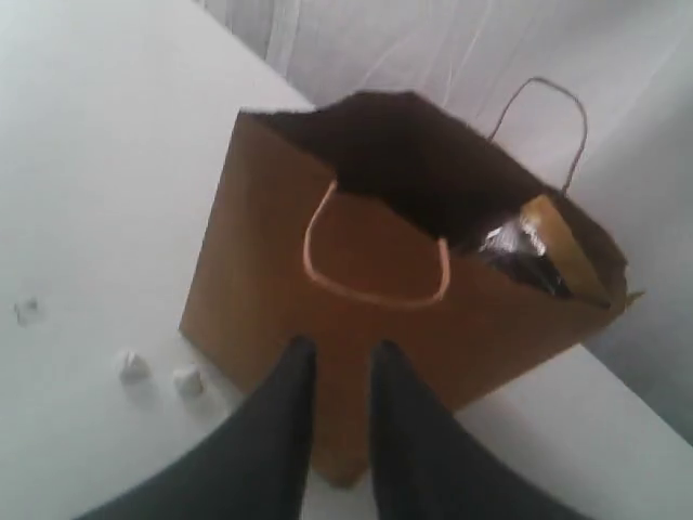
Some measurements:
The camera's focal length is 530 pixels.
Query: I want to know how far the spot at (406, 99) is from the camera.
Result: ~38.0 cm
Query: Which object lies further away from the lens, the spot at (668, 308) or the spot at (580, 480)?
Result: The spot at (668, 308)
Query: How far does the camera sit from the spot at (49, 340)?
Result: ~45.7 cm
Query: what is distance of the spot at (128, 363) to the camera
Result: ~46.5 cm
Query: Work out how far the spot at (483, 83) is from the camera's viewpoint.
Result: ~64.7 cm
